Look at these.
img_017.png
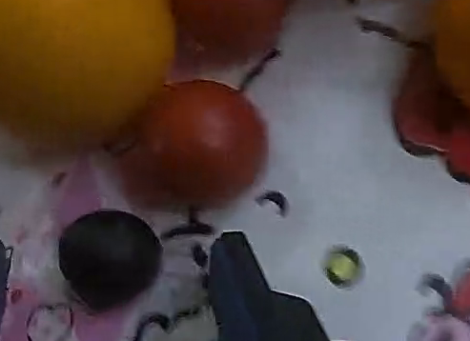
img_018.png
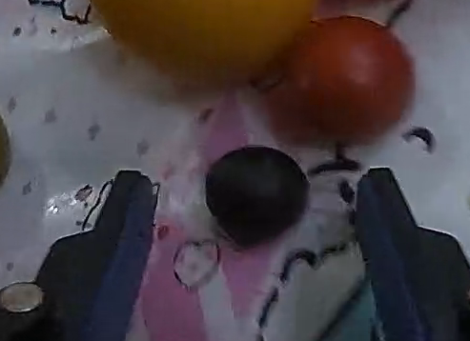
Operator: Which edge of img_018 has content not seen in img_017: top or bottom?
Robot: Bottom.
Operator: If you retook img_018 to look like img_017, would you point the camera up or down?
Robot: Up.
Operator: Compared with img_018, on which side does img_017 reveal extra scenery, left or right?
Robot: Right.
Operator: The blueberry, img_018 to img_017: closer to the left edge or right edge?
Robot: Left edge.
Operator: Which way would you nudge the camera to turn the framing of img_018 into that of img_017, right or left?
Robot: Right.
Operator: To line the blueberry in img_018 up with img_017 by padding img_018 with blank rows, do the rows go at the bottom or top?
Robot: Top.
